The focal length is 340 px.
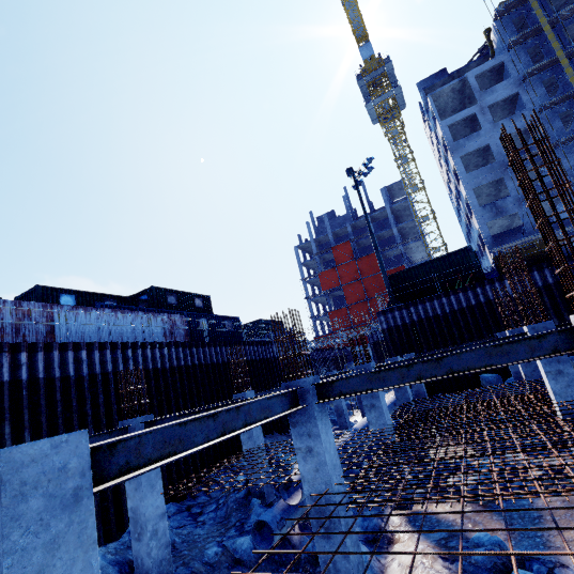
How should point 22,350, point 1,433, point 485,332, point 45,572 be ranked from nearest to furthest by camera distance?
point 45,572 < point 1,433 < point 22,350 < point 485,332

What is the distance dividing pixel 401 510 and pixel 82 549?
10.2 m

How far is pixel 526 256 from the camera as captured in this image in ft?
70.3

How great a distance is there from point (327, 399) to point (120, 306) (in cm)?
1483

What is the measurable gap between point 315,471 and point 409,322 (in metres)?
17.9

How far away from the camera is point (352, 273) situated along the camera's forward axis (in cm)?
6415

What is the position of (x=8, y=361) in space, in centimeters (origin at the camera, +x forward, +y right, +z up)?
(1068, -878, -239)

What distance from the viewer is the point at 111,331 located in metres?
17.0

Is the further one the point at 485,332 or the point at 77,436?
the point at 485,332

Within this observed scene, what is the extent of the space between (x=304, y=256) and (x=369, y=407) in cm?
6612

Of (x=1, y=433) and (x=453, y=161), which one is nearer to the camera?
(x=1, y=433)

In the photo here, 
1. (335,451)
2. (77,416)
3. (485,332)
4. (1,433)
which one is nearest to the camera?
(335,451)

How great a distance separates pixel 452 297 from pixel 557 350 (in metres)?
17.5

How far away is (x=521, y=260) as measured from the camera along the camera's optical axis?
9823 mm

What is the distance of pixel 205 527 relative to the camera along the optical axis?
11.6m

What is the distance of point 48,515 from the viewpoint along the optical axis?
2344 millimetres

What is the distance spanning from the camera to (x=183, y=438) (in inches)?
154

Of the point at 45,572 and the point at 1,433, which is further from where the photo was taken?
the point at 1,433

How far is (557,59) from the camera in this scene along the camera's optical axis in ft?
111

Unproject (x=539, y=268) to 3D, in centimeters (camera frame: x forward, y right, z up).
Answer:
(1971, 1450, 99)

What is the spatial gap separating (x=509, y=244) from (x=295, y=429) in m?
32.5

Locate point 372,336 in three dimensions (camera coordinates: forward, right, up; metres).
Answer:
(35.33, 8.90, -5.20)

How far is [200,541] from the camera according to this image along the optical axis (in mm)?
10535
